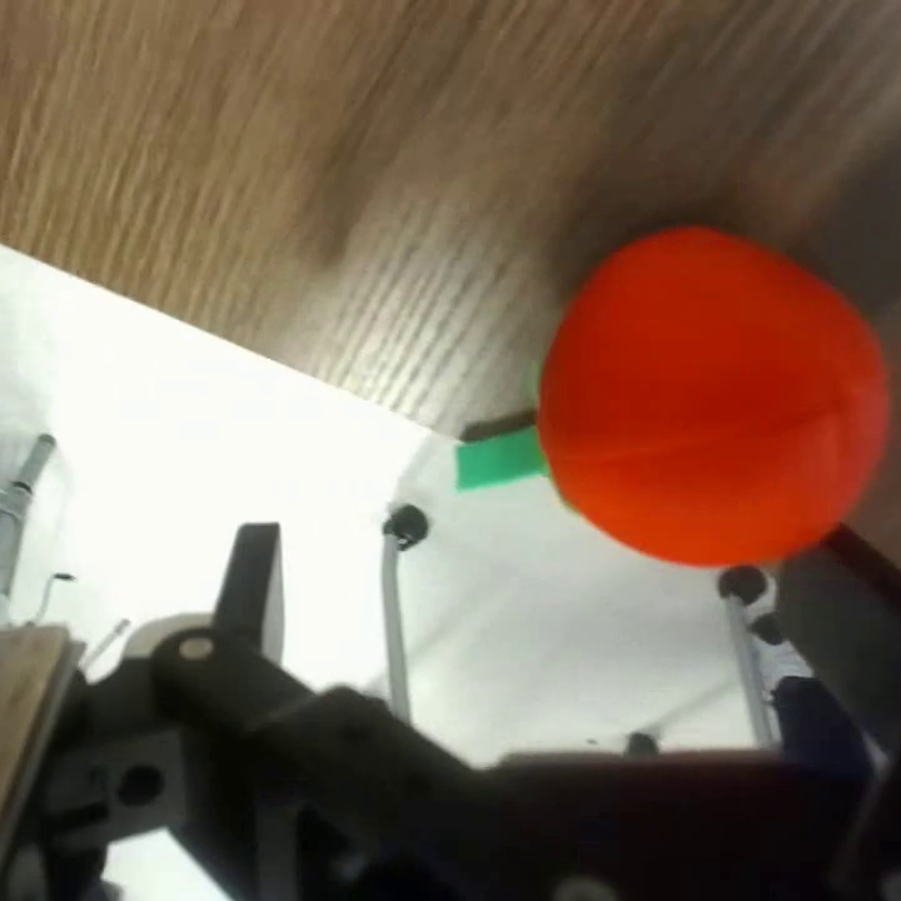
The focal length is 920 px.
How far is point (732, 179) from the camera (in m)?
0.145
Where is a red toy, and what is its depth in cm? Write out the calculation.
Location: (711, 398)
Edges: (639, 552), (785, 260)
Size in pixels = √((785 - 639)² + (552 - 260)²) = 326 px
True size ≈ 4.7 cm
Distance from the camera = focal length · true size / size in pixels = 920 · 4.7 / 326 = 13.3 cm
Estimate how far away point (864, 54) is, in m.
0.130
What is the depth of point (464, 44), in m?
0.136
